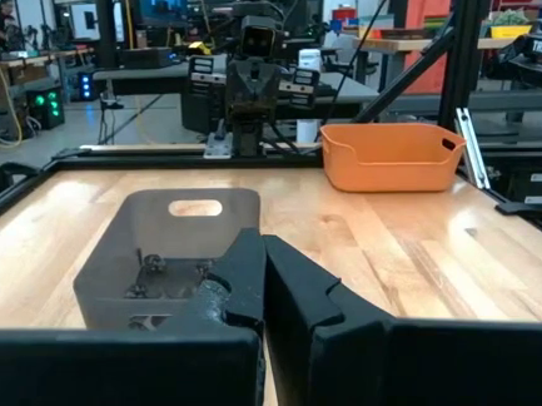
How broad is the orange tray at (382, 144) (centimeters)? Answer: Approximately 19.7 centimeters
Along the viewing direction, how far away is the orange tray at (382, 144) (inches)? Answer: Approximately 28.4 inches
